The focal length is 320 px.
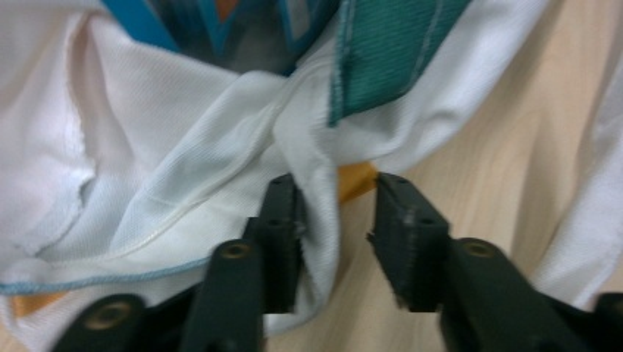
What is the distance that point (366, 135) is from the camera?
10.2 cm

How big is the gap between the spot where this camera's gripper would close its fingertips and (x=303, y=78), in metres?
0.048

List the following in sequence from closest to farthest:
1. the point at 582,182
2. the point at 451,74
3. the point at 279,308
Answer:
the point at 279,308
the point at 451,74
the point at 582,182

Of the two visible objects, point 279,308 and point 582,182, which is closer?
point 279,308

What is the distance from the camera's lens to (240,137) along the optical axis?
0.112m

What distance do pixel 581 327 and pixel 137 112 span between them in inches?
5.55

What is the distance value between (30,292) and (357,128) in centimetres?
11.4

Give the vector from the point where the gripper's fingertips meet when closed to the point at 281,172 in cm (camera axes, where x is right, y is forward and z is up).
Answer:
(-2.1, 0.2, 0.9)

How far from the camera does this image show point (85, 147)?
0.119 m

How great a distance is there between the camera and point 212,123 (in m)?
0.108

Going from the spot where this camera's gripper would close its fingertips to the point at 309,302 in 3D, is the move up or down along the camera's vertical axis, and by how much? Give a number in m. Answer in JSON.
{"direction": "down", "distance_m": 0.034}

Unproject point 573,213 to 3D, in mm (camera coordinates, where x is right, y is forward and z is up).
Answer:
(101, 122, -14)

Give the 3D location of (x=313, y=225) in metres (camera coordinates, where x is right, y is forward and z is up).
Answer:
(0.001, 0.094, -0.014)

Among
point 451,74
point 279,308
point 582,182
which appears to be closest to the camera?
point 279,308

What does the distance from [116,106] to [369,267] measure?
115mm

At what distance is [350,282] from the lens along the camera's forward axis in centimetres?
12.7

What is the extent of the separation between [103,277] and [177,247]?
0.076ft

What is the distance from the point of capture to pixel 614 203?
0.109 metres

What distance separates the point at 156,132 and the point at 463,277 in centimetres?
10.9

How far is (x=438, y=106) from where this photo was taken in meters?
0.105

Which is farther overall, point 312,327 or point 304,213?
point 312,327

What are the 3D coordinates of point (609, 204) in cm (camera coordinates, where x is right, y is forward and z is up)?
(10.2, 10.9, -1.0)

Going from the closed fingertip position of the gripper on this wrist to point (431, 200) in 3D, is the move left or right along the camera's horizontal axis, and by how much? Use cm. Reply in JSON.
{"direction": "right", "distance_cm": 3.9}

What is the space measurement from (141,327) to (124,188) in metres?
0.078

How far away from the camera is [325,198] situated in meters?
0.094

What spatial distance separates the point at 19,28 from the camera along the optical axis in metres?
0.128
